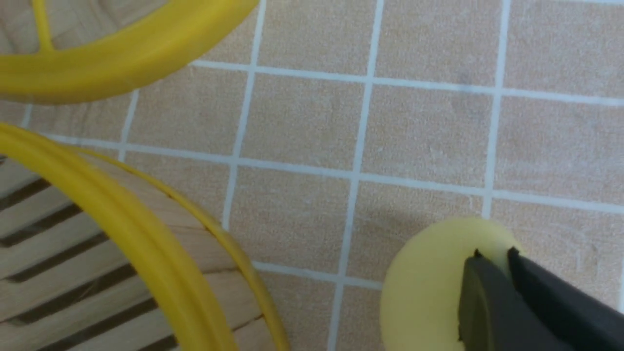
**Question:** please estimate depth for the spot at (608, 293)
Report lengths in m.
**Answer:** 0.151 m

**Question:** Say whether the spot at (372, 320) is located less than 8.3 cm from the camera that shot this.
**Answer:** no

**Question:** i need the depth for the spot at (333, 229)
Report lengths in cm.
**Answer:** 17.0 cm

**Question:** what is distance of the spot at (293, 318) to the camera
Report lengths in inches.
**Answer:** 6.6 in

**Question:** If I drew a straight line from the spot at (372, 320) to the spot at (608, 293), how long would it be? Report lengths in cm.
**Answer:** 8.1 cm

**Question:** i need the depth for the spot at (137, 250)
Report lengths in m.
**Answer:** 0.109 m

